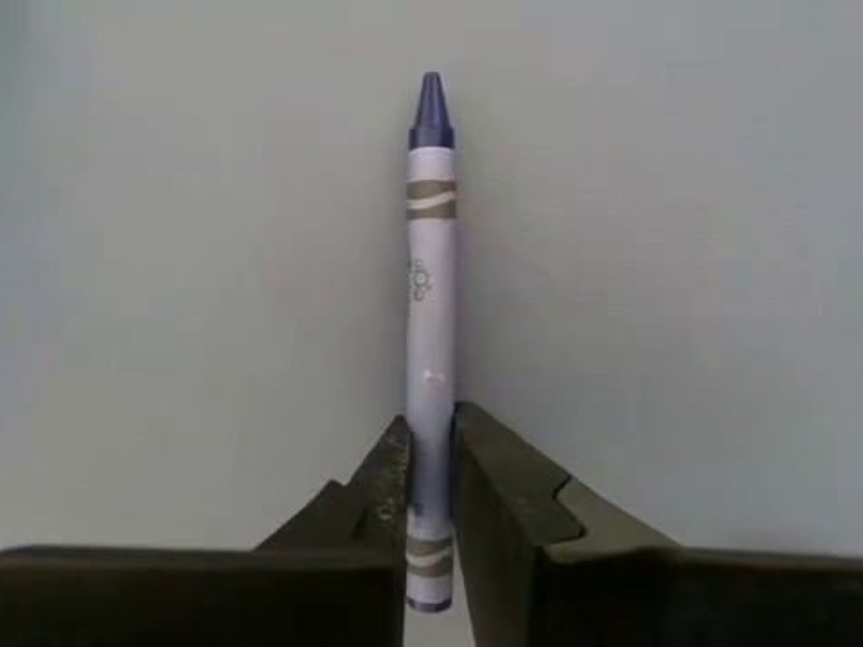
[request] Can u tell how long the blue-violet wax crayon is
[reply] Around 9.1 centimetres
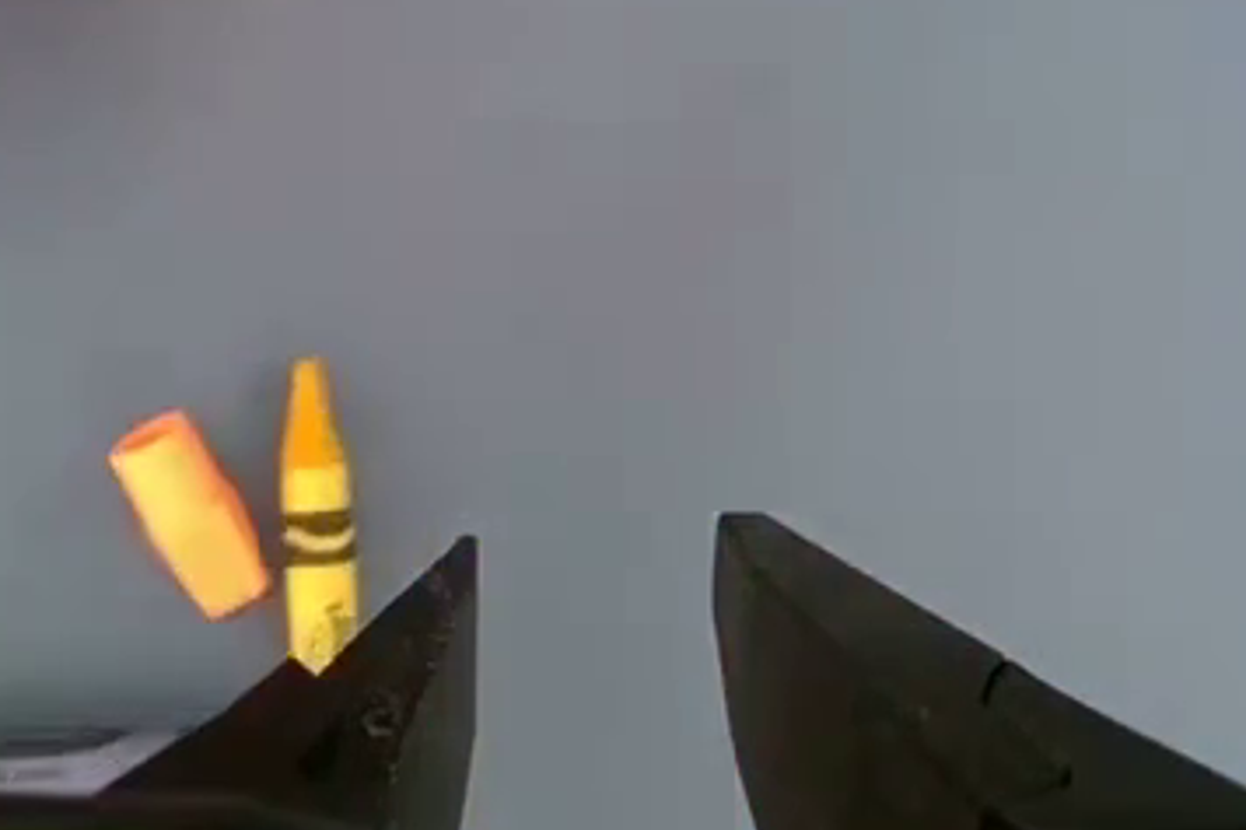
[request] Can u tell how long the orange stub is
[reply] Around 2.6 centimetres
